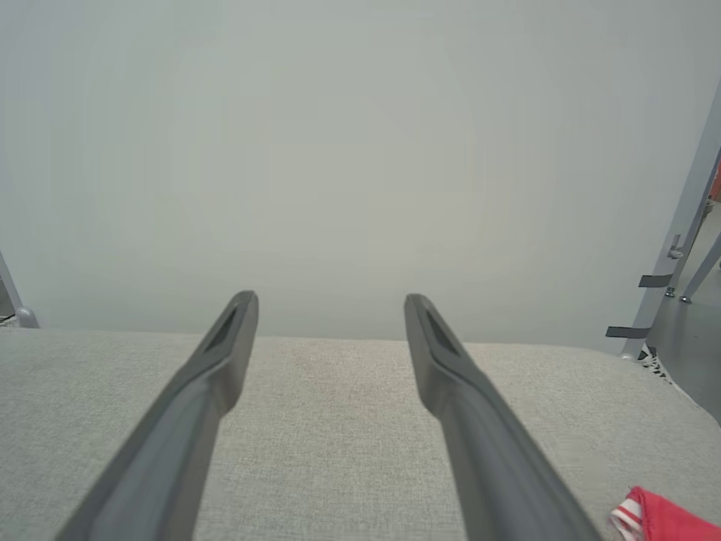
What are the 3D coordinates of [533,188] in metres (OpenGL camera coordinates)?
(0.221, 0.106, -0.501)

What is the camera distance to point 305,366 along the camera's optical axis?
0.370 metres

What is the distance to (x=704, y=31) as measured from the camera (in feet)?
1.334

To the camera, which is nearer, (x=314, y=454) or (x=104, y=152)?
(x=314, y=454)

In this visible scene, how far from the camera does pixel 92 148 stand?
0.475 meters

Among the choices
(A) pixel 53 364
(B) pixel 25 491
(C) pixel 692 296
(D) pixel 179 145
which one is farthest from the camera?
(C) pixel 692 296

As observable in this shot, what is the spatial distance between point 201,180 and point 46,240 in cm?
29.1

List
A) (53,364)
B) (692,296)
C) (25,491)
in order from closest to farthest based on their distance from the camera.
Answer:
(25,491) < (53,364) < (692,296)

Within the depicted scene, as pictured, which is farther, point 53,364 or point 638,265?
point 638,265

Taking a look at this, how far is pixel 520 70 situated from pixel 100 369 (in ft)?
1.840

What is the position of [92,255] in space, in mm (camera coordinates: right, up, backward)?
(-423, 24, -537)

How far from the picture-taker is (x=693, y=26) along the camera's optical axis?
1.331 ft

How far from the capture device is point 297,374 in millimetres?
358

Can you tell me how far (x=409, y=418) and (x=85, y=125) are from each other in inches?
21.70

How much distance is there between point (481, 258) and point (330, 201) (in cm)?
22.6

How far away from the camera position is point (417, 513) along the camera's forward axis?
0.797ft

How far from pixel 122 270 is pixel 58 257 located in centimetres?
11.1

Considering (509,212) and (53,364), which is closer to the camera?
(53,364)

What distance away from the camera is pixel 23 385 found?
0.315m

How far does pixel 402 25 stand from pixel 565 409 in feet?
1.400

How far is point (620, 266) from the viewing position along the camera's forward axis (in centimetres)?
55.6

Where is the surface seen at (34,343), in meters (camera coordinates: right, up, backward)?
(-0.380, -0.085, -0.384)

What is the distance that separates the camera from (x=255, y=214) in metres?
0.510
